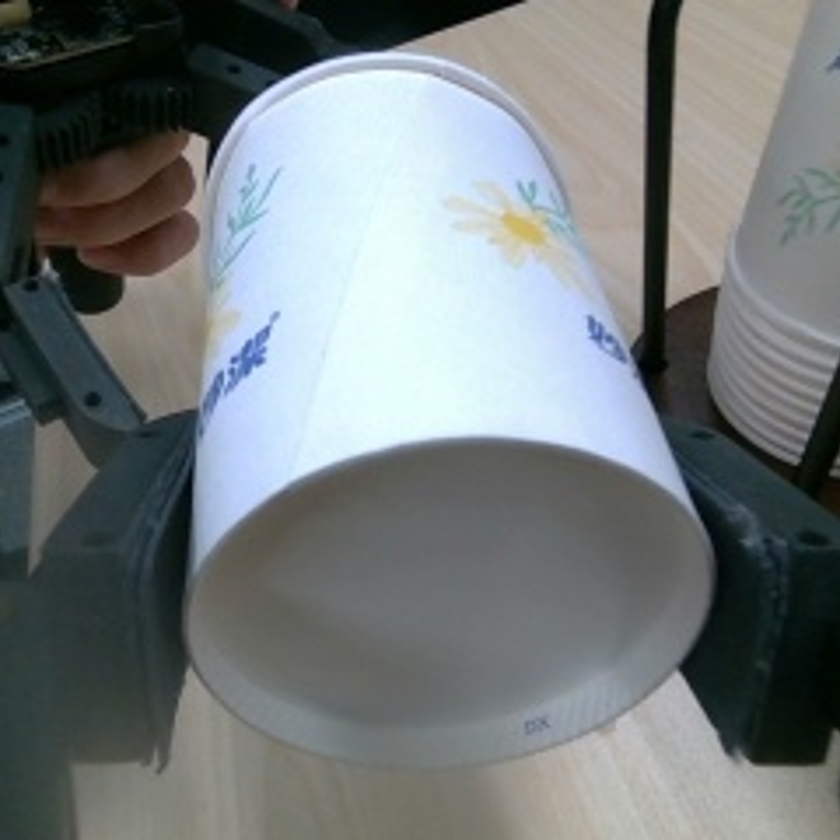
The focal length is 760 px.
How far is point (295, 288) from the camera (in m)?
0.076
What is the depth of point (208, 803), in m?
0.191
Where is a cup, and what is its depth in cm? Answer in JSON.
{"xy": [449, 586], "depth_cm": 7.3}
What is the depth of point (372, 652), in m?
0.078
